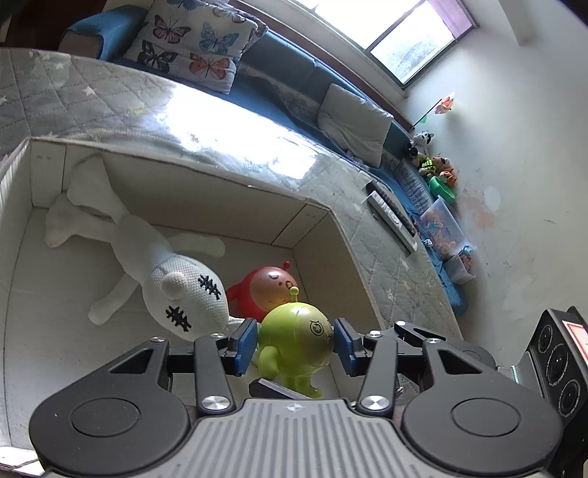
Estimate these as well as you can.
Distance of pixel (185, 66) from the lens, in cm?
Maybe 100.1 centimetres.
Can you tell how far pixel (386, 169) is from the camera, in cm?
I'd say 212.2 centimetres.
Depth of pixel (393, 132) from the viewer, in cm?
201.3 centimetres from the camera.
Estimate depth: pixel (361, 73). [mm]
The depth is 2110 millimetres.
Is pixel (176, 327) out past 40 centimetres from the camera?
nope
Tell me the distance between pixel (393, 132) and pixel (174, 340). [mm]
2337 millimetres or so.
